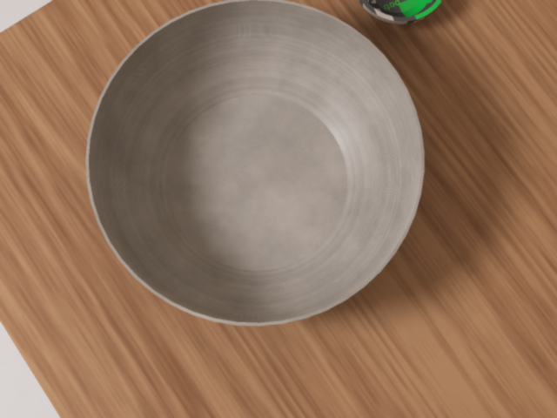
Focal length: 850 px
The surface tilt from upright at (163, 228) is 55 deg.
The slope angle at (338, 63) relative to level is 59 deg.
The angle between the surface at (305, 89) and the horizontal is 35 deg.
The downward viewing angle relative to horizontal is 78 deg.
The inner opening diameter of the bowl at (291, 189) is 25.1 centimetres.
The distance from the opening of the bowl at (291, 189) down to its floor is 8.4 centimetres.
